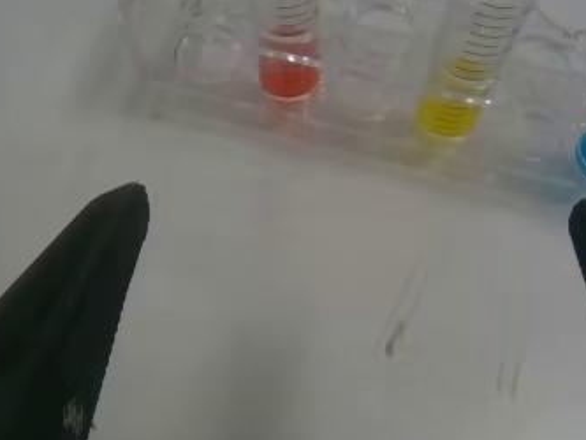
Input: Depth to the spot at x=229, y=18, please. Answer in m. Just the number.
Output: 0.316
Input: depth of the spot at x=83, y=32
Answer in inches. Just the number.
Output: 12.4
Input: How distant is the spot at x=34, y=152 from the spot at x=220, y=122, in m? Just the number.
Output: 0.092
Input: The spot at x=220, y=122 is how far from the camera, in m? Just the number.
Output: 0.290
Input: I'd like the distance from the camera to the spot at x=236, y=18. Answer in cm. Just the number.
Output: 31.5
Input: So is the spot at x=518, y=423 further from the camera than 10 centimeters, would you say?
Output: Yes.
